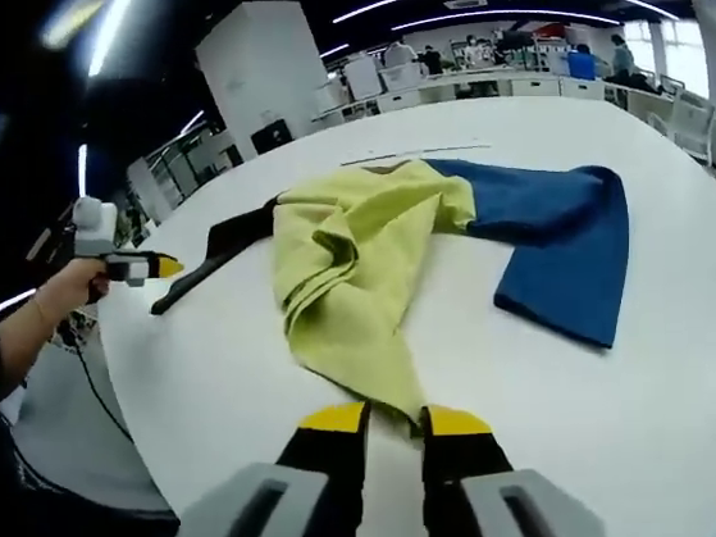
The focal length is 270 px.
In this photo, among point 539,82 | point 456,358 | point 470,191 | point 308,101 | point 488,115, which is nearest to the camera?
point 456,358

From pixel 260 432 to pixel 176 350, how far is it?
0.19 m

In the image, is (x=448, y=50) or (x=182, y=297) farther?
(x=448, y=50)

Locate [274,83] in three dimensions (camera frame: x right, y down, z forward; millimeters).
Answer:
(-920, -1907, 2237)

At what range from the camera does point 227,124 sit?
8.546ft

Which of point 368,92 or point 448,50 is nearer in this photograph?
point 368,92

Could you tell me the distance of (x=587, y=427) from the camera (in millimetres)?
78

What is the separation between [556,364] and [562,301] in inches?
1.74

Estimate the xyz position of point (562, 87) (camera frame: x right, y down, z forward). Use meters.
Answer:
(1.468, -1.402, 1.236)

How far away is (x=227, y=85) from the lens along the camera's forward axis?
7.391 feet

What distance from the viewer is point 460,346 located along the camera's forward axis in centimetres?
14.8

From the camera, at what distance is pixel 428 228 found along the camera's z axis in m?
0.21

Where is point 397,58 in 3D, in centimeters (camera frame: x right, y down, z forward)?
(47.4, -311.4, 307.0)

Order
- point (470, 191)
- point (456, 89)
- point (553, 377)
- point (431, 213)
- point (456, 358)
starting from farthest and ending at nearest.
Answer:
point (456, 89)
point (470, 191)
point (431, 213)
point (456, 358)
point (553, 377)

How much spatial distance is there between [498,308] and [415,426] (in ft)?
0.30

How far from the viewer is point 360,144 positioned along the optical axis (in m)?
0.62

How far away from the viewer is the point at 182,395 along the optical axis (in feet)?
0.66

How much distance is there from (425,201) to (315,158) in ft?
1.73

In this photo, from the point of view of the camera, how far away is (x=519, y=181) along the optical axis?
0.25 m

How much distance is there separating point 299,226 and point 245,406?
0.18m

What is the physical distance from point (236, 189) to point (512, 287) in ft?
2.94

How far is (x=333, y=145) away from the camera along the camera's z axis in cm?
73.4
